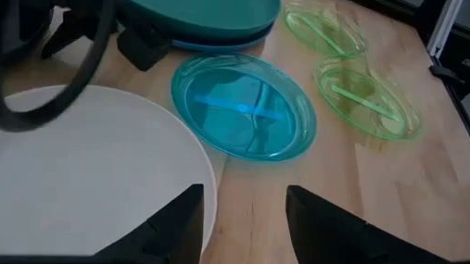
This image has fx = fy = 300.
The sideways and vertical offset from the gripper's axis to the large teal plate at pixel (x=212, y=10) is 24mm to the left and 95mm up.
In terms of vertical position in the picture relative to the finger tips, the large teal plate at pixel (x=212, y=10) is further up.
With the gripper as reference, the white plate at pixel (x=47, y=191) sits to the left.
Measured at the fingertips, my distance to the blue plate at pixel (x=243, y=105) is 225mm.
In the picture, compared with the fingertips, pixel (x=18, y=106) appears higher.
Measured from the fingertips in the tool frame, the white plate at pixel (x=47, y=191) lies 129mm to the left, 41mm down and 84mm forward.
